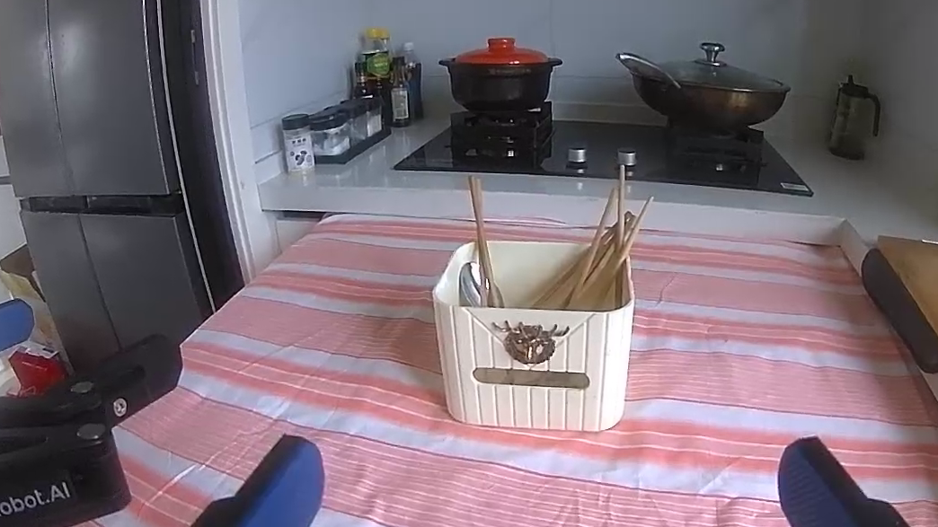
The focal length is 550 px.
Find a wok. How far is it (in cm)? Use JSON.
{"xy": [707, 91], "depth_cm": 91.4}
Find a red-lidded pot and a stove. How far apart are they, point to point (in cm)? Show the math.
Red-lidded pot: pixel (500, 73), depth ≈ 101.4 cm
Stove: pixel (604, 158), depth ≈ 103.1 cm
Difference across the image ≈ 25.9 cm
Depth difference = 103.1 - 101.4 = 1.7 cm
Straight-line distance = √(difference across the image² + depth difference²) = √(25.9² + 1.7²) = 26.0 cm
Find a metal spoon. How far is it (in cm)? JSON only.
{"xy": [475, 284], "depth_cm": 52.9}
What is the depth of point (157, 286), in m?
1.022
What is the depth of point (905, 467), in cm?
40.9
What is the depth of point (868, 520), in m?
0.080
